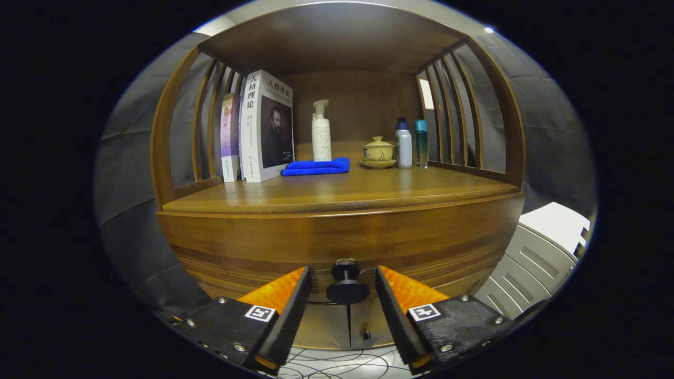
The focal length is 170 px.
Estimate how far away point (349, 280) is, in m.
0.12
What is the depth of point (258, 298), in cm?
8.1
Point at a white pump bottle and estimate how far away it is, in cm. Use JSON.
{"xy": [321, 143], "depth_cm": 35.9}
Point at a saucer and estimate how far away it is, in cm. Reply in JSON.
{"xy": [370, 163], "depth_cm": 36.0}
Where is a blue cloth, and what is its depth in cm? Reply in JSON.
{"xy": [305, 167], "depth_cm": 33.6}
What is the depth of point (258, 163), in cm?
27.0
